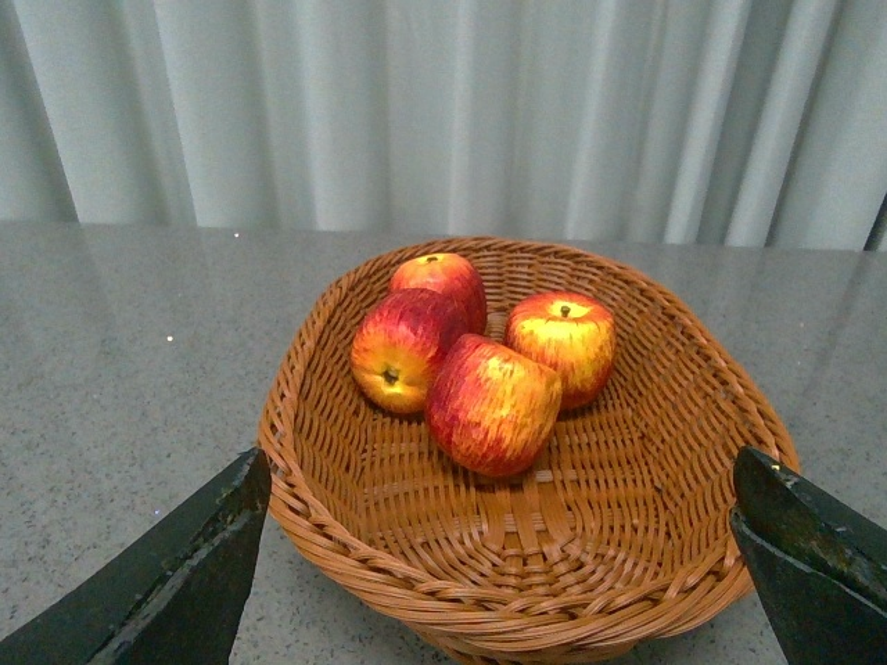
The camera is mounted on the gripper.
The arm brings its fingertips to the basket at column 347, row 498 by translating the gripper 5.4 centimetres to the left, 12.7 centimetres down and 11.3 centimetres forward.
